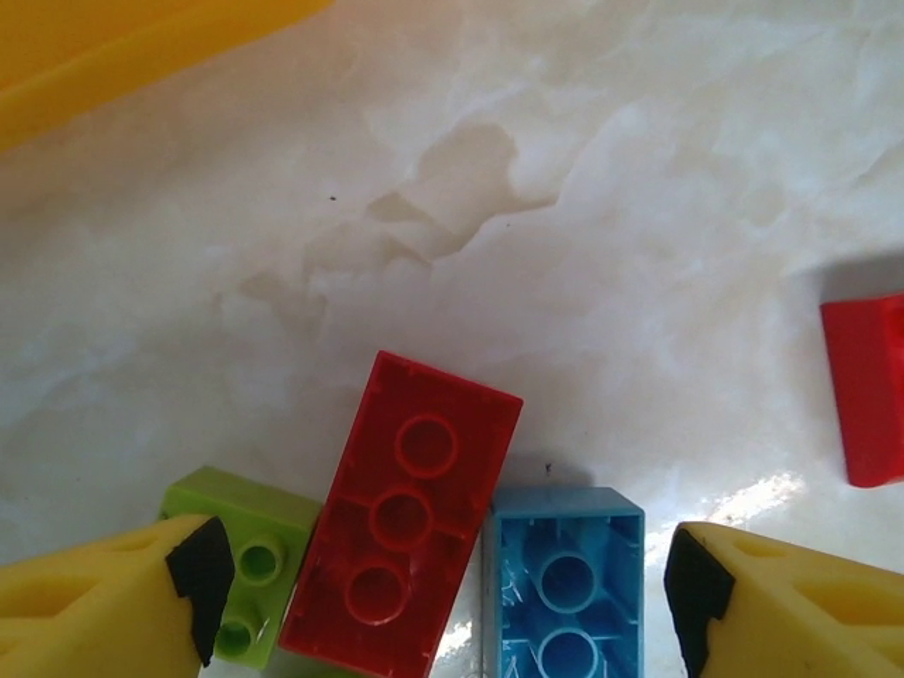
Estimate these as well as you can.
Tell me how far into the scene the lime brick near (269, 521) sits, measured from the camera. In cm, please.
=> about 11.5 cm
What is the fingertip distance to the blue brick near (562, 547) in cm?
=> about 3.6 cm
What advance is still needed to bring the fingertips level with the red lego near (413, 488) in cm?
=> about 2.1 cm
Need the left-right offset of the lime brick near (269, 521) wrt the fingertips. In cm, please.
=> left by 3.7 cm
